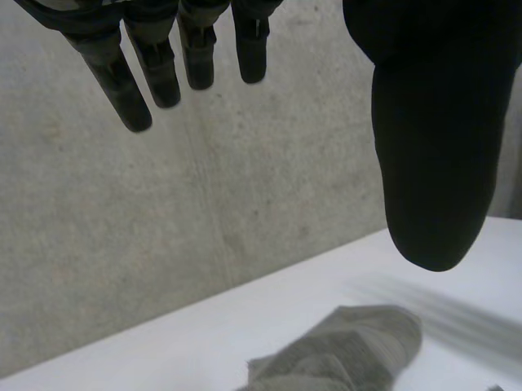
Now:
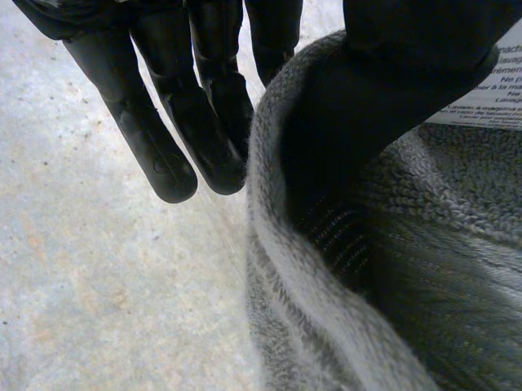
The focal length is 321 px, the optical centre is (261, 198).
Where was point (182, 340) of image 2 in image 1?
[115, 193]
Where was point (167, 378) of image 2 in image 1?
[92, 225]
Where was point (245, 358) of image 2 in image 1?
[177, 228]
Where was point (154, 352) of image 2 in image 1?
[83, 197]
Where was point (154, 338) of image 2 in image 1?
[85, 183]
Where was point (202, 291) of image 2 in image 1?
[148, 151]
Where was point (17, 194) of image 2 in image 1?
out of view
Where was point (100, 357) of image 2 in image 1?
[20, 186]
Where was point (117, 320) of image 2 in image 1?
[45, 153]
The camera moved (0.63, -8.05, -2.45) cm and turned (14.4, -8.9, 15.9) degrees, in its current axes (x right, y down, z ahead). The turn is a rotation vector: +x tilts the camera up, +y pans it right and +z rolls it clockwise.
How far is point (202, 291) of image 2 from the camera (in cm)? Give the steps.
Same point in image 1: (148, 151)
Lens distortion: small
Without the rotation = (148, 151) rotated by (-14.4, 8.9, -15.9) degrees = (204, 256)
Disparity in y = 256 - 291 = -35 px
Pixels from centre = 256 - 198 = 58 px
Depth = (focal length * move down - pixels from centre * move ahead) / disparity = (321 * (-8.05) - 58 * (-2.45)) / (-35) = (-2584.05 - (-142.1)) / (-35) = -2441.95 / (-35) = 69.8 cm
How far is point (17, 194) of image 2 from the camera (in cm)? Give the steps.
Same point in image 1: out of view, so can't triangulate
Depth by eye ≈ 66.0 cm
